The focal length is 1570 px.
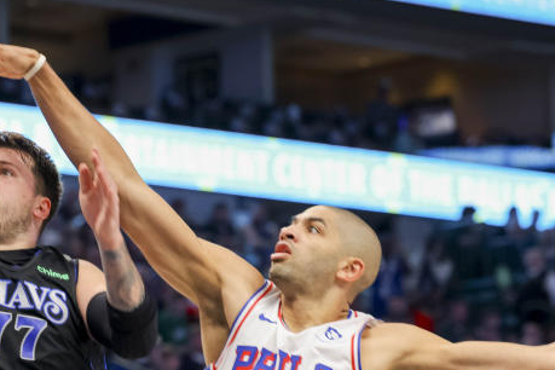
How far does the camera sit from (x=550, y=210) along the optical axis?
25502 millimetres

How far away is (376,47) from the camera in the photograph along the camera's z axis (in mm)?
30513

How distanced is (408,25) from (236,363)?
22.4 meters

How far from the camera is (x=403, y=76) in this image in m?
32.0

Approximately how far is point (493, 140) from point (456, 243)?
5.03m

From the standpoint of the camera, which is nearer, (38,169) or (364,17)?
(38,169)

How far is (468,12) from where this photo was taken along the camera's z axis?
2564cm

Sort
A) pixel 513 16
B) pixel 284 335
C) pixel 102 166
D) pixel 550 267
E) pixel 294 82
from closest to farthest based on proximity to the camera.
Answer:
pixel 102 166
pixel 284 335
pixel 550 267
pixel 513 16
pixel 294 82

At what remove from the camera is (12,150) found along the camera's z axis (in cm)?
494

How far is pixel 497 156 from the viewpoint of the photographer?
26.0 metres

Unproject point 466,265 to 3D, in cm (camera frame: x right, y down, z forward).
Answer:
(257, 110, 2155)

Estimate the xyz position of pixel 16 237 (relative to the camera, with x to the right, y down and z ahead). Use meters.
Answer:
(-0.82, 0.16, 4.92)

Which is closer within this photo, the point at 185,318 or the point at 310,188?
the point at 185,318

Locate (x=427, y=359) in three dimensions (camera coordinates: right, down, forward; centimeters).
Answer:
(52, 61, 550)

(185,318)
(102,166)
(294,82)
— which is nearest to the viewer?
(102,166)

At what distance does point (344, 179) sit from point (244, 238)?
3.64 meters

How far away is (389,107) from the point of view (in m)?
27.7

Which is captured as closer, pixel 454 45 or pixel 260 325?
pixel 260 325

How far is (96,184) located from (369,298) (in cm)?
1575

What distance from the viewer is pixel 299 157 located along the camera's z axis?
23.4 m

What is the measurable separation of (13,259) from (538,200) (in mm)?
21073

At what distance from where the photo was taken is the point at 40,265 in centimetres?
484

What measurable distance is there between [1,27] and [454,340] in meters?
9.94
